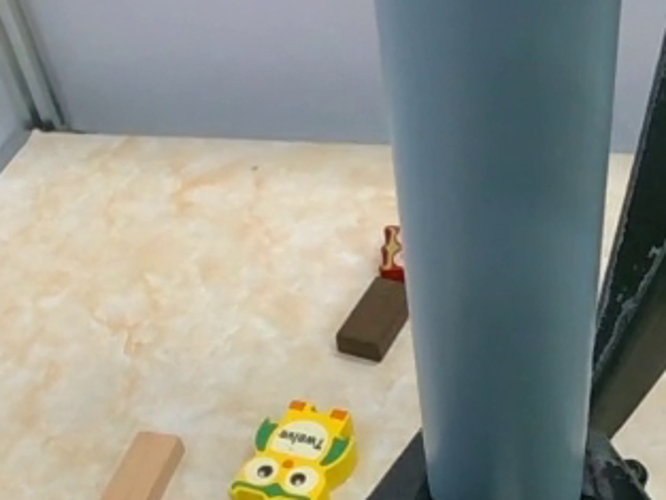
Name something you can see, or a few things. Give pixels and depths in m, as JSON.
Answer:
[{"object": "yellow toy block", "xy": [296, 460], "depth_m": 0.495}, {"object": "wooden block", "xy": [130, 496], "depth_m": 0.501}]

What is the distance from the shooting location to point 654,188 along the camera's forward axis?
0.175m

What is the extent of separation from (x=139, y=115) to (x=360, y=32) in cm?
22.6

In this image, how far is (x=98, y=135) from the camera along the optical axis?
2.688ft

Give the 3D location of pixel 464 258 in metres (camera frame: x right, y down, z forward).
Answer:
(0.011, 0.001, 0.077)

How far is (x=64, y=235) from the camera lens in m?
0.715

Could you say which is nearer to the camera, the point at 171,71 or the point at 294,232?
the point at 294,232

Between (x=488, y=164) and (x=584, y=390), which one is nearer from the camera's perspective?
(x=488, y=164)

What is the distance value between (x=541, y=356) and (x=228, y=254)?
597 millimetres

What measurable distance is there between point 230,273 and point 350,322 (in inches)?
4.45

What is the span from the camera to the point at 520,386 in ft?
0.279

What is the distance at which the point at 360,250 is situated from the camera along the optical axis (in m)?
0.658

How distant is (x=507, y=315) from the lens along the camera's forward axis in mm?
80

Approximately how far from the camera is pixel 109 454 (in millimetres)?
543

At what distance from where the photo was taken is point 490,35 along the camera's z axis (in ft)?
0.209

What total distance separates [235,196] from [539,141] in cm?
66.3

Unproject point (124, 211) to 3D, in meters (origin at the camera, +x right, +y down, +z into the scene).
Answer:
(-0.150, -0.026, 0.729)
